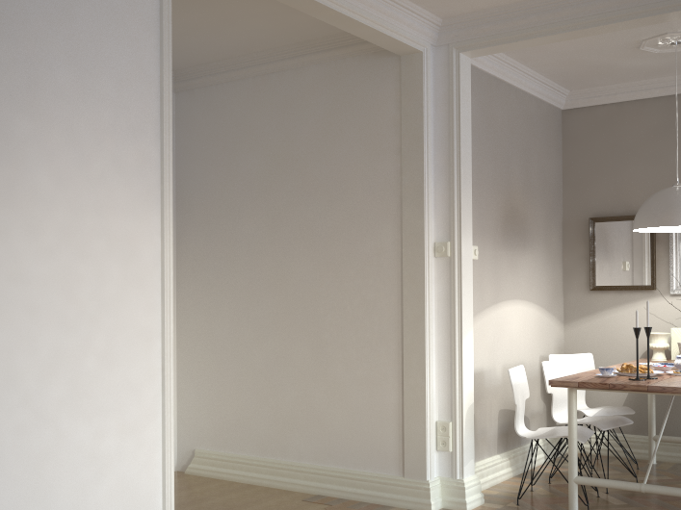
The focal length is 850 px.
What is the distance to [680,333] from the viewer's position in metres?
6.15

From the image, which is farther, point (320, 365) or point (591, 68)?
point (591, 68)

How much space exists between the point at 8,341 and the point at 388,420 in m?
2.81

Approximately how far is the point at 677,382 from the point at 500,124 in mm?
2102

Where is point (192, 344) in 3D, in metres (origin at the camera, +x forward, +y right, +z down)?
(5.87, -1.03, 0.63)

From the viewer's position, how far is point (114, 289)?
297 centimetres

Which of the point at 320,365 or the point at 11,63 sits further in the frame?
the point at 320,365

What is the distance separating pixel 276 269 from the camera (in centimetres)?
548

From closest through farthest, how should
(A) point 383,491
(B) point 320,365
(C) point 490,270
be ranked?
(A) point 383,491 → (B) point 320,365 → (C) point 490,270

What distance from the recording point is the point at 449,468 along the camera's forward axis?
4.90 m

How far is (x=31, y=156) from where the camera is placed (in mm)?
2704

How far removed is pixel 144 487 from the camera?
3.05 m

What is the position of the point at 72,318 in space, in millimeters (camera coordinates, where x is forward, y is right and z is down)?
(2813, -894, 210)

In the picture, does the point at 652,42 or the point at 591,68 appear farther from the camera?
the point at 591,68

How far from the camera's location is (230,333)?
18.6ft

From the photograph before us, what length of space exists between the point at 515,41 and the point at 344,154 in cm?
118

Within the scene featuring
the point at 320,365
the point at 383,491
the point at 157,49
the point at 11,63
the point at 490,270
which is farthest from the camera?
the point at 490,270

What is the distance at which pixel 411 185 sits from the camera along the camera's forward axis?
195 inches

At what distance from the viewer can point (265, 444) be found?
5.49m

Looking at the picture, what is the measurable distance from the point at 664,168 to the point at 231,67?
3.22 meters

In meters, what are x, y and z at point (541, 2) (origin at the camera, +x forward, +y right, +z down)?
(4.62, 1.06, -1.33)

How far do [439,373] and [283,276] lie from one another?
47.1 inches

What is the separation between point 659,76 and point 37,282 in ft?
16.5
